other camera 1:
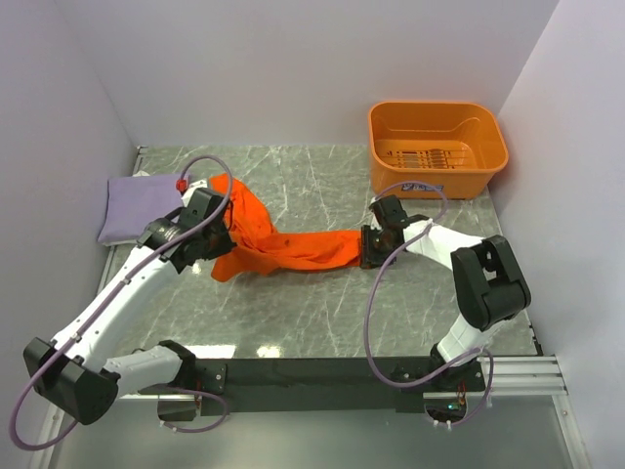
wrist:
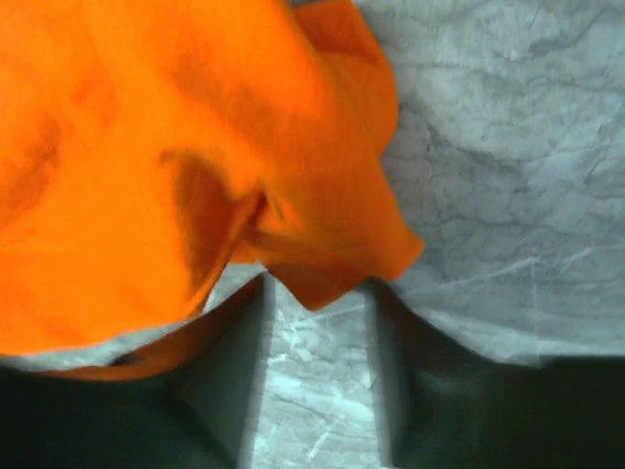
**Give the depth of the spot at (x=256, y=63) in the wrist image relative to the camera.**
Approximately 0.086 m.

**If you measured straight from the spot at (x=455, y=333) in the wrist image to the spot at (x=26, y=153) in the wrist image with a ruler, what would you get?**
Approximately 0.147 m.

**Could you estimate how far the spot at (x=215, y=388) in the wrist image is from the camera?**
Approximately 0.079 m.

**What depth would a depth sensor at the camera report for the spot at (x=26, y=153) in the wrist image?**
Approximately 0.126 m.

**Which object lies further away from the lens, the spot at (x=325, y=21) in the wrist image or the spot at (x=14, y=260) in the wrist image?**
The spot at (x=14, y=260) in the wrist image.

